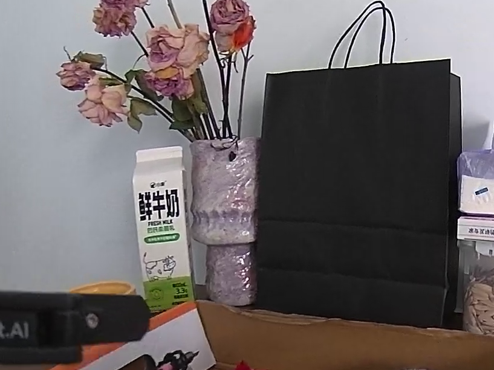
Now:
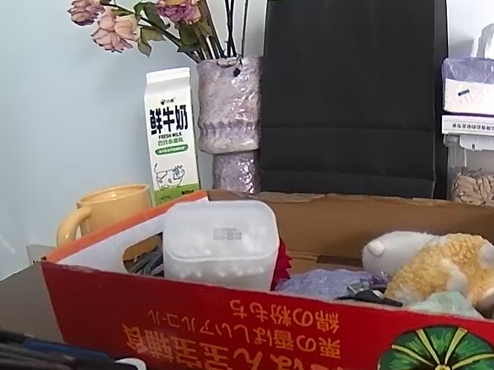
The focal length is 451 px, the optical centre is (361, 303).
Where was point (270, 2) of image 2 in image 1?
[269, 77]
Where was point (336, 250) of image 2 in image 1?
out of view
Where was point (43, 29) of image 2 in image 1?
[39, 85]
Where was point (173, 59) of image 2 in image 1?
[166, 136]
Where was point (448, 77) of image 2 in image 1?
[465, 174]
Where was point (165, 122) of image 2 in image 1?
[155, 208]
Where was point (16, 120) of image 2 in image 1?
[10, 178]
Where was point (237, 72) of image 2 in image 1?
[232, 156]
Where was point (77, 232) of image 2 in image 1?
hidden
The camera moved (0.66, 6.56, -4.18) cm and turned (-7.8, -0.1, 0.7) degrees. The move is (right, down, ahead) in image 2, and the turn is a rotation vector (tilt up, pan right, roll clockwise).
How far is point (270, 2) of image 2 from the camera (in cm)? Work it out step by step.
Match in image 1: (269, 77)
Lens distortion: too large to triangulate
Depth by eye ≈ 52.3 cm
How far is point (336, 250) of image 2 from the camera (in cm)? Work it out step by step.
Match in image 1: out of view, so can't triangulate
Depth by eye ≈ 44.2 cm
